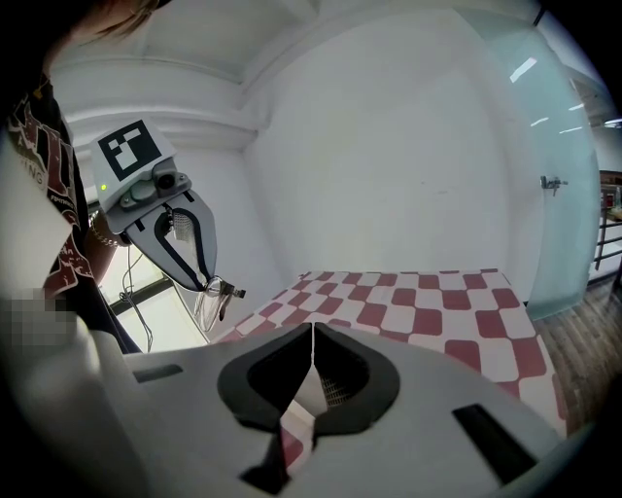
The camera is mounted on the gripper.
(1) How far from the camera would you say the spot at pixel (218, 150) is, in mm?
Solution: That's 1192 mm.
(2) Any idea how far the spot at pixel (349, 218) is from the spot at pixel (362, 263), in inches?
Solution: Around 14.8 in, point to point.
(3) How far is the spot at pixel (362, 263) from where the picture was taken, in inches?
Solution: It's roughly 45.5 in from the lens.
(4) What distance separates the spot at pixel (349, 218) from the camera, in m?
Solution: Maybe 1.085 m.
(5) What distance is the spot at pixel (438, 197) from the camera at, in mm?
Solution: The depth is 717 mm.
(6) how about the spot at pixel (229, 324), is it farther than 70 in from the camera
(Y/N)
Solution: N
